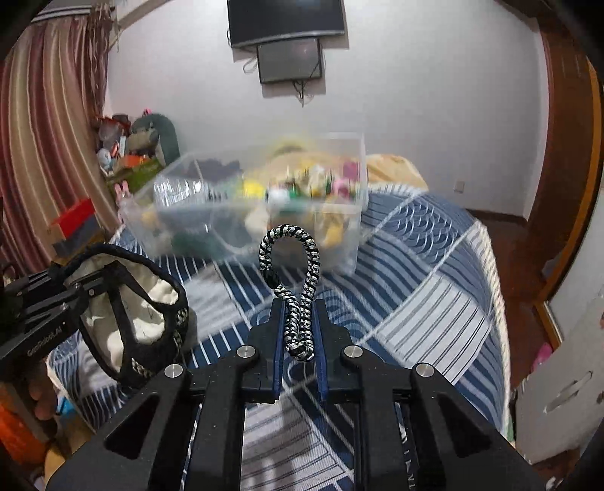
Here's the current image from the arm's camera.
**How far does the surface at (426,260) lie from the point of view of this shot? Measure in cm. Round it.**
18 cm.

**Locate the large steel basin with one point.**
Not in this picture.

**Which is closer to where the photo was taken from, the bed at (434,272) or the surface at (352,352)?**
The surface at (352,352).

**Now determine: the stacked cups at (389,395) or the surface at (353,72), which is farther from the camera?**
Not in this picture.

